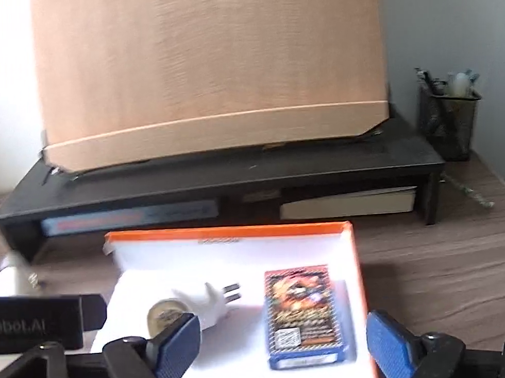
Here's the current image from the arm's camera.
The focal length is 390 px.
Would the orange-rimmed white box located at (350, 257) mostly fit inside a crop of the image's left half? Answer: no
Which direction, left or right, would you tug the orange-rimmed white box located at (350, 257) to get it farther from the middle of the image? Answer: right
